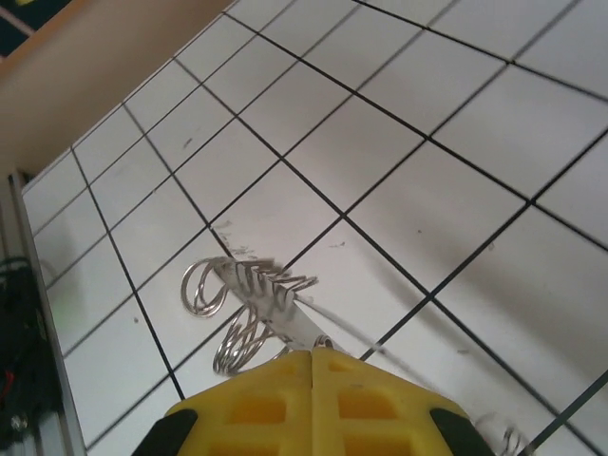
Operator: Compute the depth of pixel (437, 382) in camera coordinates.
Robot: about 24.2 cm
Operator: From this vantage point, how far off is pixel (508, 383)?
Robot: about 22.7 cm
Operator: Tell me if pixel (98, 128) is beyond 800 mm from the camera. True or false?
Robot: false
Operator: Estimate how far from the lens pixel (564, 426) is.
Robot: about 20.9 cm
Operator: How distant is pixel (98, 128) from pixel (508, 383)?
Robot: about 58.1 cm
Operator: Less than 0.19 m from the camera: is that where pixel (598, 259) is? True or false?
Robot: false
